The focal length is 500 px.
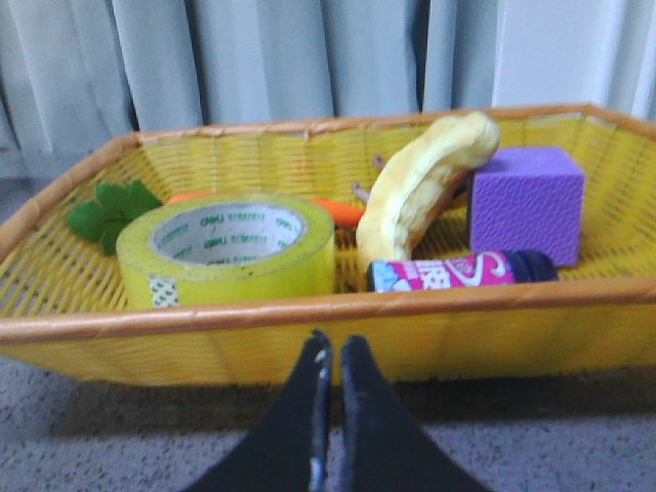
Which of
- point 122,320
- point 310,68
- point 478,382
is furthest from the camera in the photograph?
point 310,68

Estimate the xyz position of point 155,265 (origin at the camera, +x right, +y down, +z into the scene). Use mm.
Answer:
(-80, 14, 229)

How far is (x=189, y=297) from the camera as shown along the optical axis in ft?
0.719

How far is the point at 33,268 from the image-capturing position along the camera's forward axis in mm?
254

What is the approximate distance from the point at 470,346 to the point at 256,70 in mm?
477

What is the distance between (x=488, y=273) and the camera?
0.219 m

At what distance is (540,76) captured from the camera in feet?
1.934

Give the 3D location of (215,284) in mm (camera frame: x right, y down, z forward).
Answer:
(-50, 21, 216)

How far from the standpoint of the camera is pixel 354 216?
0.349m

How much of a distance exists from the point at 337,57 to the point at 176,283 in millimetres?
438

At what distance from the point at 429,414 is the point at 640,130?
0.255m

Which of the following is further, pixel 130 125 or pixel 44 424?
pixel 130 125

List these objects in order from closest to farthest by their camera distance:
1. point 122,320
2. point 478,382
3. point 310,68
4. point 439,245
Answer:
point 122,320
point 478,382
point 439,245
point 310,68

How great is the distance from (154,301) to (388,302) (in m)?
0.114

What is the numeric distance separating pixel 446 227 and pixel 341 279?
0.108 meters

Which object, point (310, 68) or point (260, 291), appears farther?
point (310, 68)

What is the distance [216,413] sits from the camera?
8.80 inches

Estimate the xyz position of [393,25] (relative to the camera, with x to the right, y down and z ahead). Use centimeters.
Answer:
(6.9, -23.7, 56.9)

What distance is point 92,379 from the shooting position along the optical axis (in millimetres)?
244

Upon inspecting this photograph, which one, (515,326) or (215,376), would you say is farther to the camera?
(215,376)

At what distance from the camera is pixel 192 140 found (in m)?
0.422

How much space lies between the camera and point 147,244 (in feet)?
0.826

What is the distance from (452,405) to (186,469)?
0.374ft
